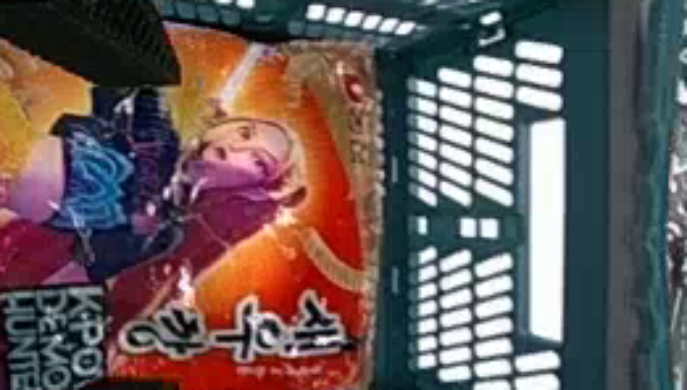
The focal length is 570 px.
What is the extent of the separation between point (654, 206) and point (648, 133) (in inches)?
0.95

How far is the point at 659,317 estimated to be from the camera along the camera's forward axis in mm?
180

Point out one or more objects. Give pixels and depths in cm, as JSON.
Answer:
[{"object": "crate", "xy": [604, 249], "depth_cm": 19.2}]

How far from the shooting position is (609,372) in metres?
0.19

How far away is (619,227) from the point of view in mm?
186

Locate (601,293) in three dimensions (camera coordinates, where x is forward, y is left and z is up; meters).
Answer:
(0.192, -0.090, -0.035)

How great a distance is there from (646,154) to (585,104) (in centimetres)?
3.1

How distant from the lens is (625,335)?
0.18m

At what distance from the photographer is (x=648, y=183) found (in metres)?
0.18

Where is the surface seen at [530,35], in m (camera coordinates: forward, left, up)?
(0.229, -0.075, 0.064)

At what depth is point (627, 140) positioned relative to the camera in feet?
0.60

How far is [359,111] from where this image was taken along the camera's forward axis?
0.881 feet

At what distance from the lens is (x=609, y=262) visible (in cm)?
18.9
